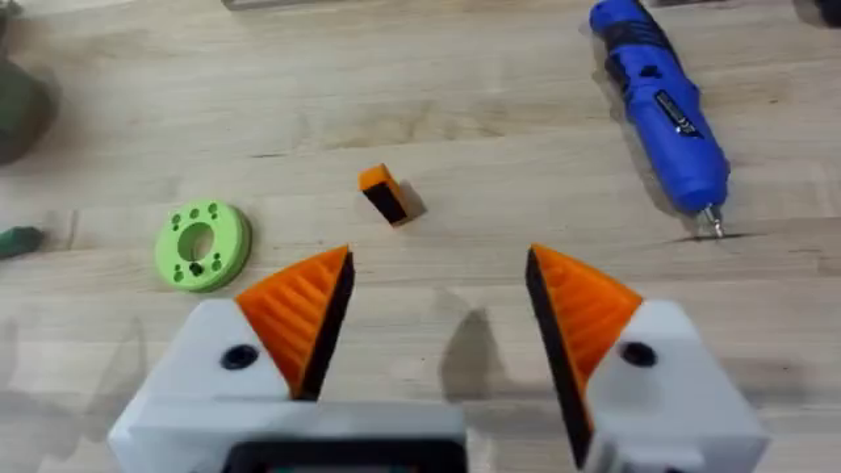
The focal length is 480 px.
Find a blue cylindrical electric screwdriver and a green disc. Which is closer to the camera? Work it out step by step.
Blue cylindrical electric screwdriver: pixel (661, 93), depth: about 37.4 cm
Green disc: pixel (200, 264), depth: about 43.5 cm
Comparison: 37.4 < 43.5
Closer to the camera: blue cylindrical electric screwdriver
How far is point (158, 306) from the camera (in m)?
0.45
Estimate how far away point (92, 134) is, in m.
0.54
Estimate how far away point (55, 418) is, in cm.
43.8
